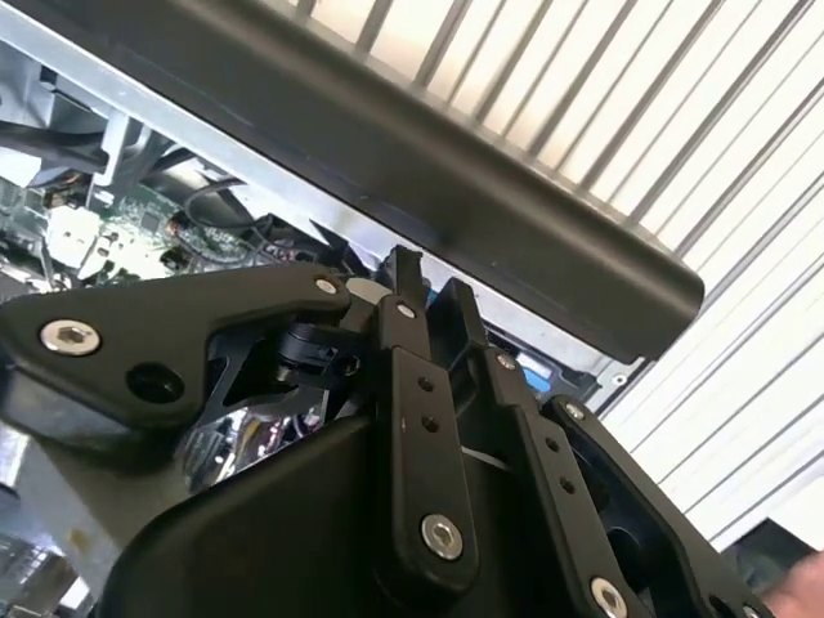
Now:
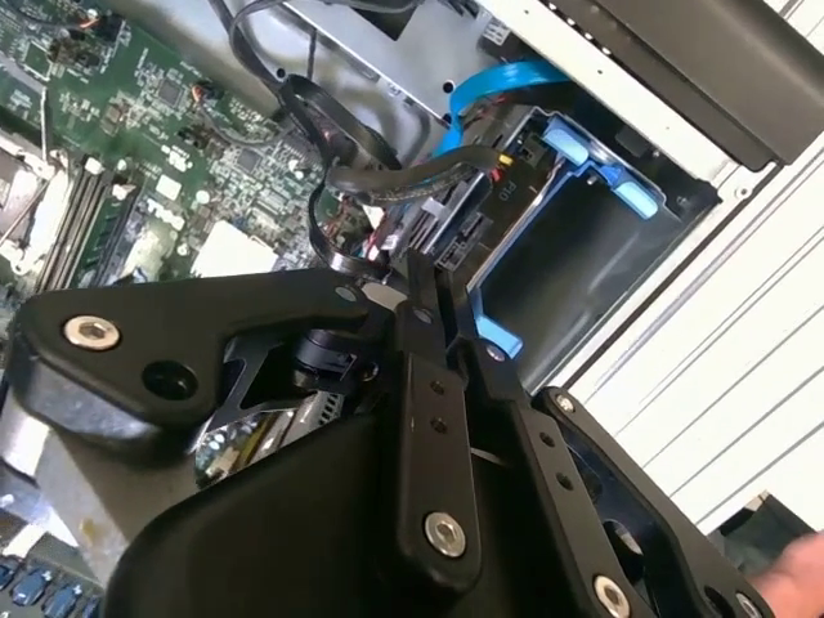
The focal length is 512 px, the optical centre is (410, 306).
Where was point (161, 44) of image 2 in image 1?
[139, 183]
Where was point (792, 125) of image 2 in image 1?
[653, 329]
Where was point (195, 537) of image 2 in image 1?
on the gripper
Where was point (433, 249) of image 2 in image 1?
hidden
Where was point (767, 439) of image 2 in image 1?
[745, 488]
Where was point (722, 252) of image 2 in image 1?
hidden
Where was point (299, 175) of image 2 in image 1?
hidden
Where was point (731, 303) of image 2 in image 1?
[695, 369]
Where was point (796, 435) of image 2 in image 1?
[773, 483]
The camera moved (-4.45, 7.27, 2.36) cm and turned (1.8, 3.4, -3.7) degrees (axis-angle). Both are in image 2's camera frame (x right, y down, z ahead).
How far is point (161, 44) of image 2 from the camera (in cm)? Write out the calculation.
Match in image 1: (139, 183)
Lens distortion: small
Without the rotation = (139, 183) rotated by (-1.8, -3.4, 3.7) degrees = (109, 177)
Disparity in y = 177 - 44 = 133 px
Pixels from centre = 177 - 306 = -129 px
Depth = (focal length · move down - pixels from centre · move ahead) / disparity = (512 · 7.27 - (-129) · 2.36) / 133 = (3722.24 - (-304.44)) / 133 = 4026.68 / 133 = 30.3 cm
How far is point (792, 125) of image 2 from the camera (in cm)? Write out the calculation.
Match in image 1: (653, 329)
Lens distortion: small
Without the rotation = (653, 329) rotated by (-1.8, -3.4, 3.7) degrees = (615, 359)
Disparity in y = 359 - 125 = 234 px
Pixels from centre = 359 - 306 = 53 px
Depth = (focal length · move down - pixels from centre · move ahead) / disparity = (512 · 7.27 - 53 · 2.36) / 234 = (3722.24 - 125.08) / 234 = 3597.16 / 234 = 15.4 cm
